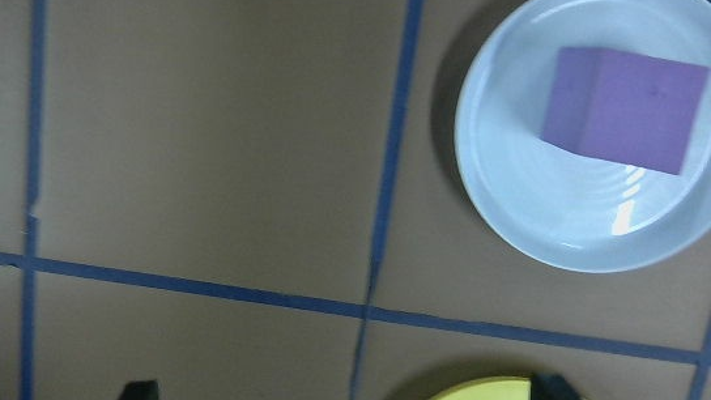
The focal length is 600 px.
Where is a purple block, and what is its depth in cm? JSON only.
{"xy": [622, 106], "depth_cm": 32.6}
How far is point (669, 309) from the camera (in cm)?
41.7
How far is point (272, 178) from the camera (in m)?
0.41
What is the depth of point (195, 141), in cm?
41.2
